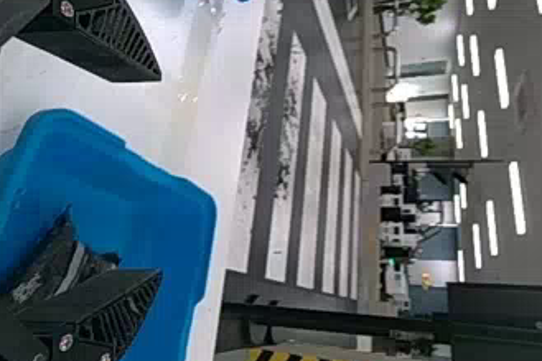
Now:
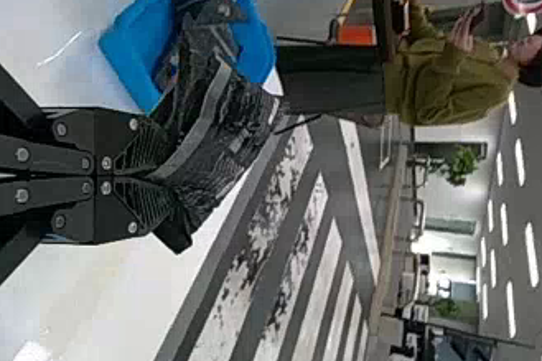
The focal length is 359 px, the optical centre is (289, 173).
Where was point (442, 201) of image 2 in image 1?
[412, 45]
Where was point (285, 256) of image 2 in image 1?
[279, 121]
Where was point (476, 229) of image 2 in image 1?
[447, 67]
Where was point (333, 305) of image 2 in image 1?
[328, 162]
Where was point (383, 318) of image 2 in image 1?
[371, 165]
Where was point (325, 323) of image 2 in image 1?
[324, 178]
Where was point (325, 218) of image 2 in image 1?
[307, 79]
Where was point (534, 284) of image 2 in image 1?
[504, 106]
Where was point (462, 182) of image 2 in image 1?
[431, 19]
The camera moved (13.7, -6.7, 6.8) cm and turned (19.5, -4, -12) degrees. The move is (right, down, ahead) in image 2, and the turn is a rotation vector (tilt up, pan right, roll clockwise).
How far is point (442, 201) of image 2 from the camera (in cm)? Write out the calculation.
In image 1: (412, 45)
Lens distortion: small
With the camera's turn undone = (412, 45) rotated by (-19.5, 4, 12) degrees = (445, 200)
Shift in x = 445 - 442 = 3 px, too small to triangulate
Estimated depth: about 826.2 cm
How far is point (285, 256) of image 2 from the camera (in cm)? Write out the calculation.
In image 1: (279, 121)
Lens distortion: small
With the camera's turn undone = (279, 121) rotated by (-19.5, 4, 12) degrees = (302, 245)
Shift in x = 302 - 285 = 17 px
Pixels from centre = 302 - 289 = 13 px
Depth = (focal length * move right - pixels from centre * move ahead) / shift = (359 * 13.7 - 13 * 6.8) / 17 = (4918.3 - 88.4) / 17 = 4829.9 / 17 = 284.1 cm
